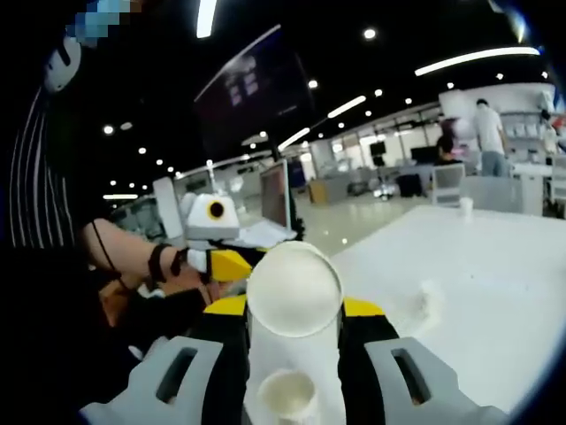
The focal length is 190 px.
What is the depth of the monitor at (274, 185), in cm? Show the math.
Physical size: about 22.0 cm
Edges: (274, 164), (276, 222)
Size in the image = sqrt((276 - 274)^2 + (222 - 164)^2) = 58 px
Distance from the camera = focal length * physical size / size in the image = 190 * 22.0 / 58 = 72.1 cm
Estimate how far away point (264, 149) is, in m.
5.371
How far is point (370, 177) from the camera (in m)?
4.639
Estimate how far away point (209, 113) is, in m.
0.690
